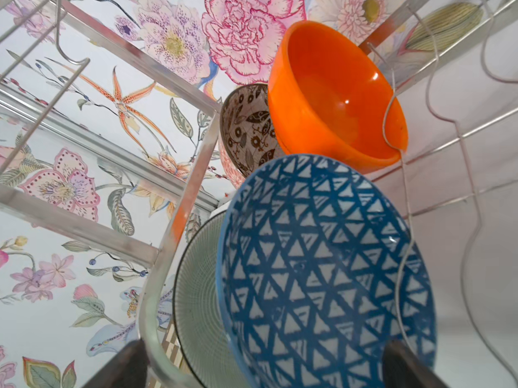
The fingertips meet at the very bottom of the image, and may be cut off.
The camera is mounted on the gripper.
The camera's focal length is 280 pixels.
- How much must you move, and which ways, to put your fingers on the orange bowl at pixel (330,97) in cm? Answer in JSON. Count left and down and forward as positive.
- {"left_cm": -5.5, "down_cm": -5.4, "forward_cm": 18.4}
- How far forward along the gripper's axis does the blue triangle bowl at pixel (317,297) sit relative to the gripper's fingertips in cm? Answer in JSON.
- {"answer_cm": 6.3}
- tcp to the black-and-white floral bowl at pixel (245,128) along the approach axis, how far
Answer in cm. Answer in JSON.
- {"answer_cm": 21.6}
- the move, not forward, that aims the claw at the black-and-white floral bowl at pixel (245,128) in cm? Answer in JSON. Positive means left and down.
- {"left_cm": 1.9, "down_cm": -2.2}
- How should I move, left or right, to get my gripper in line with the blue triangle bowl at pixel (317,297)? Answer in JSON.
- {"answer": "right"}
